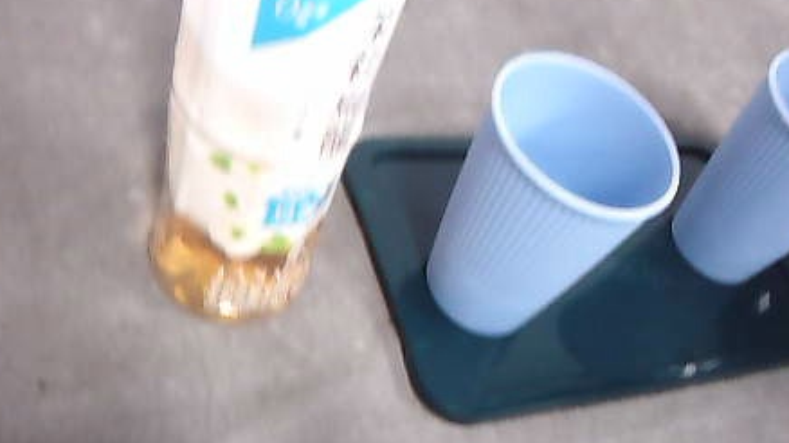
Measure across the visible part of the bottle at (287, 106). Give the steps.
True size ≈ 6.1 cm
Endpoints: (171, 91), (362, 117)
Size in pixels = sqrt((362 - 171)^2 + (117 - 91)^2) = 193 px
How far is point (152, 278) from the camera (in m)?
0.35
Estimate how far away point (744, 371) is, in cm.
43.7
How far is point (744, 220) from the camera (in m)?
0.43
